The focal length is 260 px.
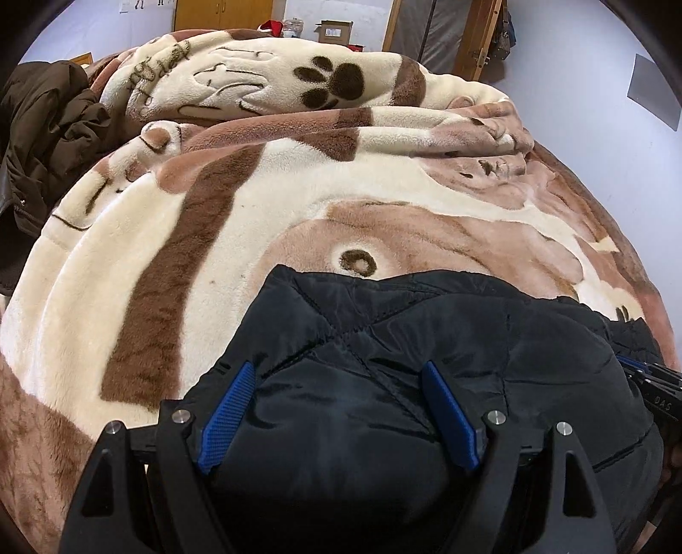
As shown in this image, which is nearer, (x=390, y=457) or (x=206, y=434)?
(x=206, y=434)

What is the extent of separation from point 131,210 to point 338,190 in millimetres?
236

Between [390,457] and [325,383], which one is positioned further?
[325,383]

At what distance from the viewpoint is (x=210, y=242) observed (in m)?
0.211

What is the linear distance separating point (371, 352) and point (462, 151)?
0.445 meters

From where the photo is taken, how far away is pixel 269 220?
0.236 metres

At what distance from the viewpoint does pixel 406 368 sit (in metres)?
0.124

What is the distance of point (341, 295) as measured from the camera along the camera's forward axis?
0.484 feet

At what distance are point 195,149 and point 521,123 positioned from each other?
0.830 m

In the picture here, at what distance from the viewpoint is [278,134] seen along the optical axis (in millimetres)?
350

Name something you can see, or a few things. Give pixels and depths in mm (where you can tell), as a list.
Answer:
- dark brown coat (47,128)
- black quilted jacket (426,324): 137 mm

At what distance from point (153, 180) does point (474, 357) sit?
36.3 cm

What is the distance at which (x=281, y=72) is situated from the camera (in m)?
0.318

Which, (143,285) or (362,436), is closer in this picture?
(362,436)

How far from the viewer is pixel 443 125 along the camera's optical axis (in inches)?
14.74

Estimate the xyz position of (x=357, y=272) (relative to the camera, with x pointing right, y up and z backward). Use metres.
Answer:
(0.017, 0.017, -0.221)

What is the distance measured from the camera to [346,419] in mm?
105

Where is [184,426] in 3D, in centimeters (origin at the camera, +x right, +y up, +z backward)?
(-4.7, -4.1, -6.3)
